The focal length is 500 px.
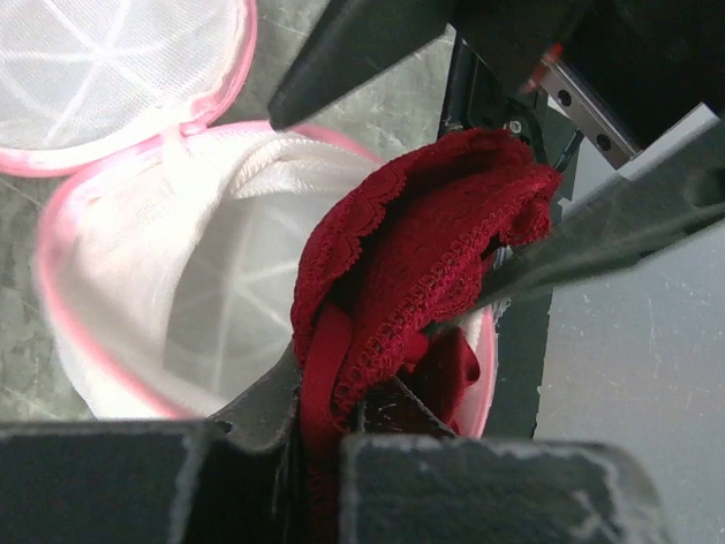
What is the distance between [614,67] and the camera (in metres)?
0.15

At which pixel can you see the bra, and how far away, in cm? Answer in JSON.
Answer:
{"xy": [418, 250], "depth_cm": 10.4}

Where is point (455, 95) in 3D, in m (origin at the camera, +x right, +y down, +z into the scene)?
(0.065, -0.124, 0.349)

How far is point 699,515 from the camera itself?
1.401ft

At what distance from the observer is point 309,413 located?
0.265 ft

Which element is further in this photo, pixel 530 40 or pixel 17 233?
pixel 17 233

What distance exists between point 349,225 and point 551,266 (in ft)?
0.17

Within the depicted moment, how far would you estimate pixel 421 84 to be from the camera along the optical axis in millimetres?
342

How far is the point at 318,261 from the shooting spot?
105 millimetres

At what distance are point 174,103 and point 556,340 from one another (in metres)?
0.30

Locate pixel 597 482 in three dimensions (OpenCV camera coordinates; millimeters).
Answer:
(15, 14, 32)

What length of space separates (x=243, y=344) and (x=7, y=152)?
0.14 m

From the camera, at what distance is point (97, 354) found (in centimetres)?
19.9

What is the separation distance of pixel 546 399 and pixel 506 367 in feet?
0.15

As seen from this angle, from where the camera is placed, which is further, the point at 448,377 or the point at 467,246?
the point at 448,377

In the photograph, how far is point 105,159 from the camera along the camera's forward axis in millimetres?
233

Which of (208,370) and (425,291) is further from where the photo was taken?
(208,370)

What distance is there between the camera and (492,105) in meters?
0.35
